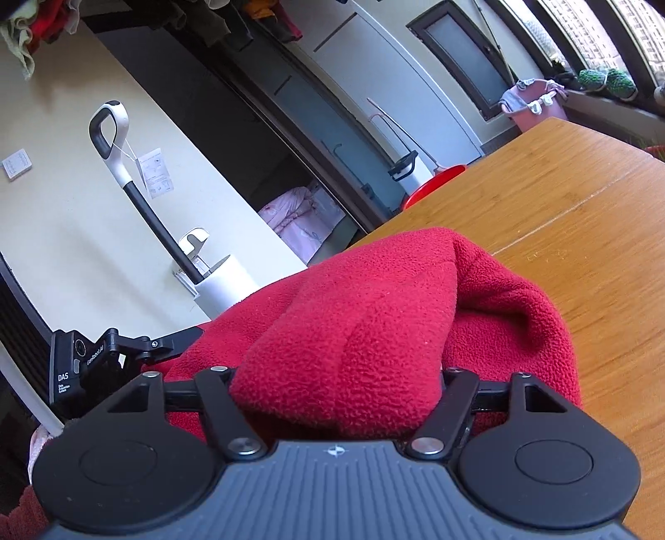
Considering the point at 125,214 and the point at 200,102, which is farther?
the point at 200,102

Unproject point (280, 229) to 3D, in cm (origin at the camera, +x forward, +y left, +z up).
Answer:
(207.3, 37.5, 35.4)

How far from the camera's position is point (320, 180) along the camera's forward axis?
176.3 cm

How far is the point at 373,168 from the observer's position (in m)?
2.52

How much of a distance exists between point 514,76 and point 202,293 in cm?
252.1

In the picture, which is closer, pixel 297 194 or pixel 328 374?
pixel 328 374

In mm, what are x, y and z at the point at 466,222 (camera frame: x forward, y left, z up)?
(315, -144, 65)

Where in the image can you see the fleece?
[373,315]

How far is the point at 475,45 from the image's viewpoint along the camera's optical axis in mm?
1662

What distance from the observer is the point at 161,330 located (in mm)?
696

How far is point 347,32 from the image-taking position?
6.196ft

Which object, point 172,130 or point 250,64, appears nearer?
point 172,130

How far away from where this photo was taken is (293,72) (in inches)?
87.60

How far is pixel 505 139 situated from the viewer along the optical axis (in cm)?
196.1

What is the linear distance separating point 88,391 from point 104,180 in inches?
31.14

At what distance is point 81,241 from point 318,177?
4.509ft

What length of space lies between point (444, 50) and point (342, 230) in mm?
1771

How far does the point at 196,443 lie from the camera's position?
54 millimetres
